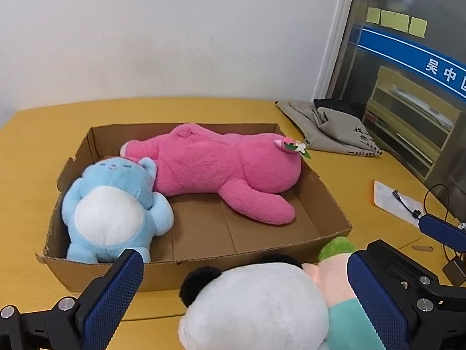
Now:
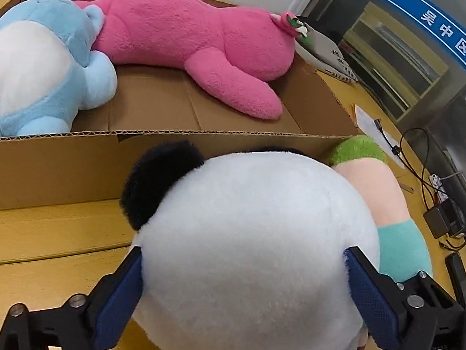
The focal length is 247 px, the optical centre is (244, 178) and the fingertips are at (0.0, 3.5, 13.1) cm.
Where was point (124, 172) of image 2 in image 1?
[181, 277]
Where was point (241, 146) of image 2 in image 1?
[247, 260]
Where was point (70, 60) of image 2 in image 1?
[142, 211]
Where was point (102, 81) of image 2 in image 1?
[163, 219]
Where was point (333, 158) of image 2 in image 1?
[319, 256]
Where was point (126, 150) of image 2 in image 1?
[181, 269]
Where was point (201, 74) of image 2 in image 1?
[230, 201]
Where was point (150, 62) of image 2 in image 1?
[195, 191]
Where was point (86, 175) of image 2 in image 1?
[161, 278]
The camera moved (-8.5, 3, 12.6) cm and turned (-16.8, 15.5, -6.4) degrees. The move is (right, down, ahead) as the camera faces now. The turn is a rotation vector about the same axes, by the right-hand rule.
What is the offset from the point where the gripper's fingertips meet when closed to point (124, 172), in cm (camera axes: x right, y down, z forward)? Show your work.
In image 1: (181, 277)
Lens distortion: too large to triangulate
Depth by eye: about 15.5 cm
Right of the camera: about -8.3 cm
Down from the camera: about -0.4 cm
From the fingertips = (right, down, depth) - fingertips = (-8.3, -0.4, 15.5) - (0.0, 3.5, 13.1) = (-8.3, -3.9, 2.4) cm
Between the fingers? no
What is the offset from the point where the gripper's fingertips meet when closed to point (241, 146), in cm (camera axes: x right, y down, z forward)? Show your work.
In image 1: (247, 260)
Lens distortion: small
Corrected for the turn = (247, 260) rotated by (16.8, -15.5, 6.4) degrees = (175, 182)
Parallax in x = 175 - 241 = -66 px
Pixels from centre = 175 - 244 = -69 px
Depth = (focal length * move right - pixels from centre * move ahead) / parallax = (247 * (-8.5) - (-69) * 12.6) / (-66) = (-2099.5 - (-869.4)) / (-66) = -1230.1 / (-66) = 18.6 cm
Right of the camera = (x - centre x) * depth / focal length = (241 - 244) * 18.6 / 247 = -0.2 cm
Down from the camera = (y - centre y) * depth / focal length = (146 - 178) * 18.6 / 247 = -2.4 cm
From the fingertips = (right, down, depth) - fingertips = (-0.2, -2.4, 18.6) - (0.0, 3.5, 13.1) = (-0.2, -5.9, 5.5) cm
Between the fingers? no
